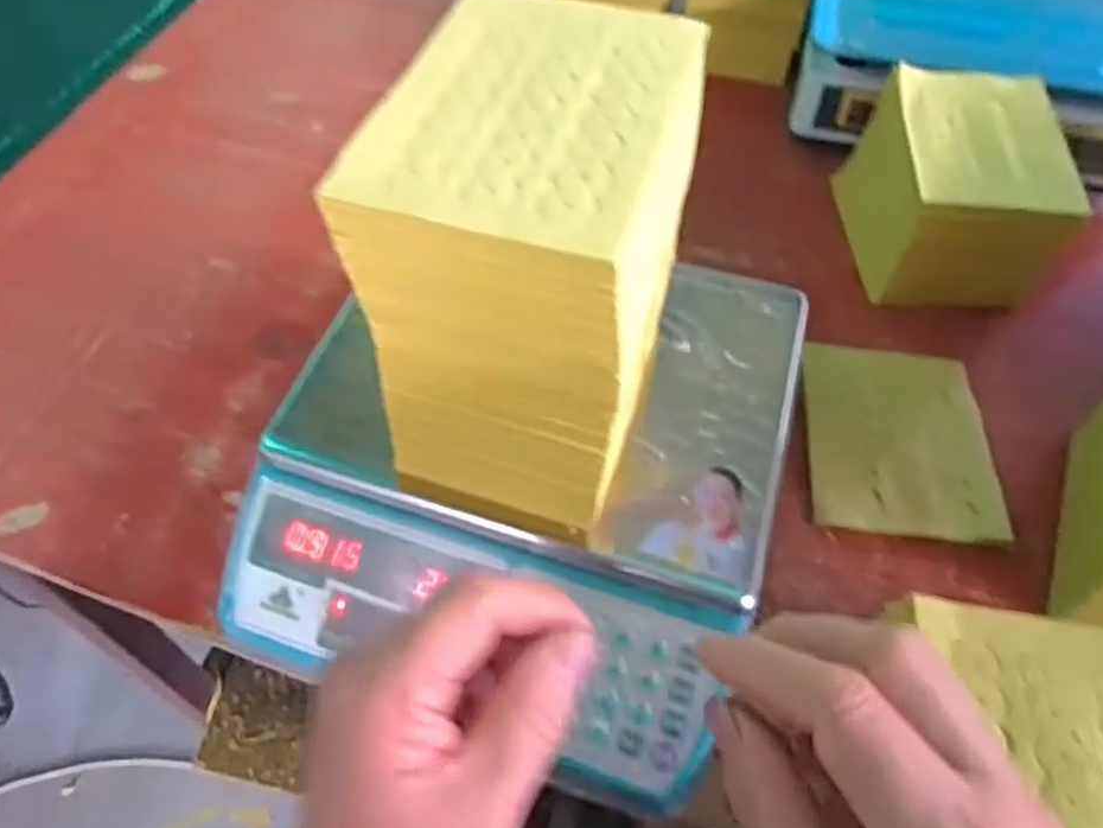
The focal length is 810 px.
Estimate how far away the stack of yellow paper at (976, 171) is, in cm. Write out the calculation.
Endpoints: (831, 193), (1087, 193)
True size ≈ 21.1 cm
Apparent size = 1087 - 831 = 256 px
Depth = focal length · true size / apparent size = 810 · 21.1 / 256 = 66.8 cm
